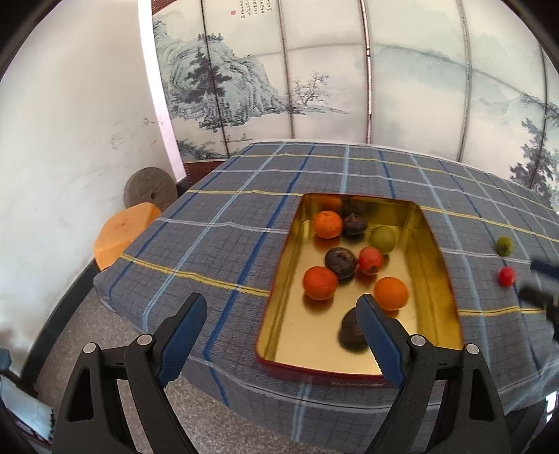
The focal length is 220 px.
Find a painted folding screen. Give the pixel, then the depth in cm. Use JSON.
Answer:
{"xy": [314, 70], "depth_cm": 84.5}

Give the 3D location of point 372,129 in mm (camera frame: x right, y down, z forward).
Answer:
(430, -505, 852)

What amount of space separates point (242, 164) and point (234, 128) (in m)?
0.921

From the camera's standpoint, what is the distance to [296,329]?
8.02 inches

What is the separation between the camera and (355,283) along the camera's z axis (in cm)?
23.8

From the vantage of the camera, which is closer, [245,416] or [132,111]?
[245,416]

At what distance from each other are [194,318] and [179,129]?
1.747 meters

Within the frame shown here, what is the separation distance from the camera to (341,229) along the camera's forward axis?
0.288m

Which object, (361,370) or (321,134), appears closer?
(361,370)

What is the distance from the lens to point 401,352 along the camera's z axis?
6.2 cm

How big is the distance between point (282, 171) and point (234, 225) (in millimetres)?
213

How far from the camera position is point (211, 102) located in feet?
3.898

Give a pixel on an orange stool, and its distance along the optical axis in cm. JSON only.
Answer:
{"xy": [122, 234], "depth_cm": 65.5}

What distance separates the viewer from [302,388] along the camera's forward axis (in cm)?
15.7

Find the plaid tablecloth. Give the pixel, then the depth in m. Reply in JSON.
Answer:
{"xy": [227, 244], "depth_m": 0.310}

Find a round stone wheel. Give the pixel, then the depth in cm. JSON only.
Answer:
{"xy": [150, 192], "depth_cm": 136.5}

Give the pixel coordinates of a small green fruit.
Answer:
(504, 246)

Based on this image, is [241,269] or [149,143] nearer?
[241,269]

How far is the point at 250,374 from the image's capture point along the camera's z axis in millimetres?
171

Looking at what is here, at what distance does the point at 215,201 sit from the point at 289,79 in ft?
3.292

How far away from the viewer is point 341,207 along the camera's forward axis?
0.995 ft

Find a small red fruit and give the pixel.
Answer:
[506,276]

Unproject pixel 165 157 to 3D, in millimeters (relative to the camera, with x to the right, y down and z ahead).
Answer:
(-967, -667, 1533)
